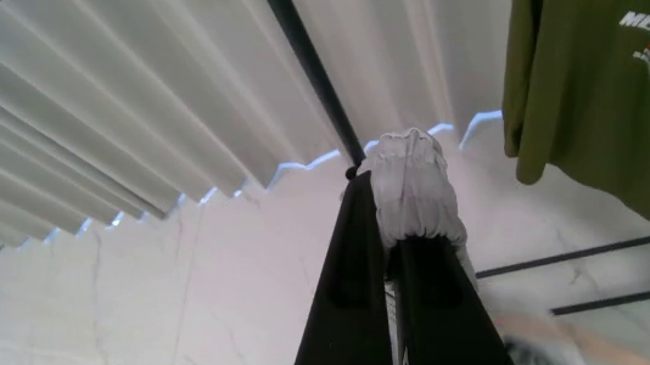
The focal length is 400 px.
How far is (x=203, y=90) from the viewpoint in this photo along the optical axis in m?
1.311

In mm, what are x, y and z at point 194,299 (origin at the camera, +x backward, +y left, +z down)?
(-1511, 495, 450)

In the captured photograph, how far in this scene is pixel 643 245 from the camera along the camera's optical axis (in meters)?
1.023

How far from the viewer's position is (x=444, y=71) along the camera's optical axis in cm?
120.5

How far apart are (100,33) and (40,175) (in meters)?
0.815

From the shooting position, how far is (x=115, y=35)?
1113 millimetres

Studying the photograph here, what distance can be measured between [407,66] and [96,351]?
5.159 ft

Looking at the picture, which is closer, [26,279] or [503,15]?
[503,15]

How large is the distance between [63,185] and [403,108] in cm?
141.0

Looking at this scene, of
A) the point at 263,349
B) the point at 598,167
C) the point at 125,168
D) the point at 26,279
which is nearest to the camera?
the point at 598,167

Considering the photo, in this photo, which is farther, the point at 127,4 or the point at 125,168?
the point at 125,168

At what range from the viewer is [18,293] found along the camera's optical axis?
6.288 ft

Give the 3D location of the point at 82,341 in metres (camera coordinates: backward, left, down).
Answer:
(-1.604, 0.975, 0.642)

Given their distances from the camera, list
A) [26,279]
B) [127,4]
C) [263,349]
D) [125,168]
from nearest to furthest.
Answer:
1. [127,4]
2. [263,349]
3. [125,168]
4. [26,279]

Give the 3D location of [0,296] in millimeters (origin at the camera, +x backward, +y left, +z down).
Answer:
(-1955, 1568, 554)

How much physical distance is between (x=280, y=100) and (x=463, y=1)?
640 mm

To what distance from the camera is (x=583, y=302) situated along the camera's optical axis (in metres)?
1.011

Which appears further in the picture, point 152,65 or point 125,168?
point 125,168

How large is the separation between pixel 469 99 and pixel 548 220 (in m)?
0.479

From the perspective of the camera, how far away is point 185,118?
1.382m

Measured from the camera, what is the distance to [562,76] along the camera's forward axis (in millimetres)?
565

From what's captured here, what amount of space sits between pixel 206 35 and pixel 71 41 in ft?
1.187

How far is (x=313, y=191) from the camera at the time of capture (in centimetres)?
158.2
